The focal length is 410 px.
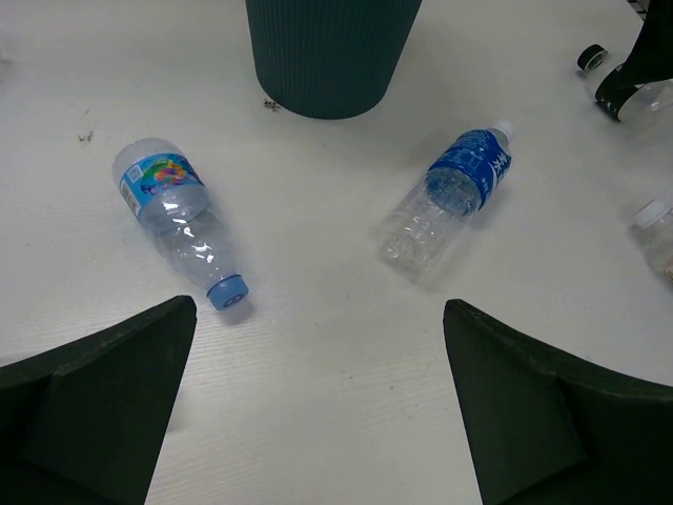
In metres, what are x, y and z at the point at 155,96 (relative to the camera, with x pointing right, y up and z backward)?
(-0.201, 0.184, -0.462)

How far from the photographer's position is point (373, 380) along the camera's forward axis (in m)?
0.35

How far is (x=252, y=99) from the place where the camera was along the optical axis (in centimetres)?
47.7

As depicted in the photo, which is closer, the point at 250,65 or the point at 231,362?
the point at 231,362

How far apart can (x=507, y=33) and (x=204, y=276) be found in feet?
1.85

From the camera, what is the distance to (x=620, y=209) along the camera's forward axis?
0.47 meters

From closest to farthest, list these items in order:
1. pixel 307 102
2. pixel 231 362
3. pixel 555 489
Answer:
pixel 555 489 < pixel 231 362 < pixel 307 102

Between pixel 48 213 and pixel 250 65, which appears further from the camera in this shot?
pixel 250 65

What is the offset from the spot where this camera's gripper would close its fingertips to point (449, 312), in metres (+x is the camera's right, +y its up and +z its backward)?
(0.046, -0.002, 0.007)

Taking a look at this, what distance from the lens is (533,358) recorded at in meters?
0.09

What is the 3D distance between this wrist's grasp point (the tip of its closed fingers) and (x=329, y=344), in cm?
21.6

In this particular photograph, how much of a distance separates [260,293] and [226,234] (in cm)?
6.9

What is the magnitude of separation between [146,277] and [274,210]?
0.13 metres

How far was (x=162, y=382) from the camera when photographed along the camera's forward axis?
0.12 metres

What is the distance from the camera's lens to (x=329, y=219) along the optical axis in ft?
1.36

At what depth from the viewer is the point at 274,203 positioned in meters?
0.42

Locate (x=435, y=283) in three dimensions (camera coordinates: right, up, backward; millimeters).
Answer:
(100, -24, -397)

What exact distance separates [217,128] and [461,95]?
307 mm

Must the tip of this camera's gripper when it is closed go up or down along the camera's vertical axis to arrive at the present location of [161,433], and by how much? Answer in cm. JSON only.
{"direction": "down", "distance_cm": 3.6}

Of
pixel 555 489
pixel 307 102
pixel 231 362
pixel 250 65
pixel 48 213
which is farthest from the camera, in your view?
pixel 250 65

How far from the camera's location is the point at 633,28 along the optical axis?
639 millimetres

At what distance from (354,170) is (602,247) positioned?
0.28 metres

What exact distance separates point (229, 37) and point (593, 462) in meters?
0.58

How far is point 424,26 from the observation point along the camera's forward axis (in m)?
0.58

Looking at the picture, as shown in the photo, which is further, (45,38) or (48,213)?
(45,38)

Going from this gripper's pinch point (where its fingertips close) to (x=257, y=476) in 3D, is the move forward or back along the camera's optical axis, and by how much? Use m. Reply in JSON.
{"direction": "forward", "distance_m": 0.157}

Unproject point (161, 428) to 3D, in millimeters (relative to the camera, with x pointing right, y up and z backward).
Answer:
(-52, -51, -123)
